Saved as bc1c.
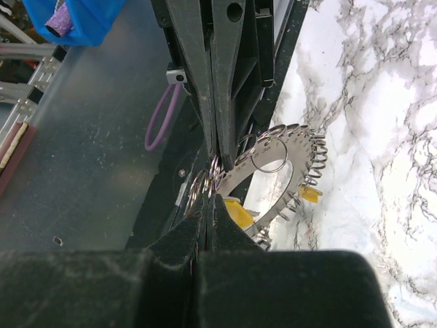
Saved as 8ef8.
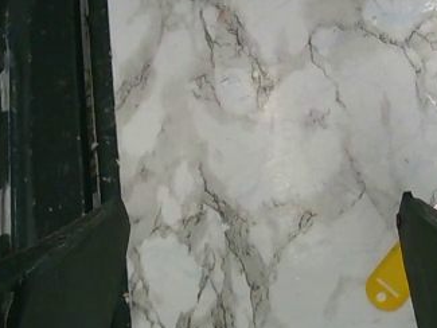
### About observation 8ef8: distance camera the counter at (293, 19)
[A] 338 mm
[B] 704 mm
A

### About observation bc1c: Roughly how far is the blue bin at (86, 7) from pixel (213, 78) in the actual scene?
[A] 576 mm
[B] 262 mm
A

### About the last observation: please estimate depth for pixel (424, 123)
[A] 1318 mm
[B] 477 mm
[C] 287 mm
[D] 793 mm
C

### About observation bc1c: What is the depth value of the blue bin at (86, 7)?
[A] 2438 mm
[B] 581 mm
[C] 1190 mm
B

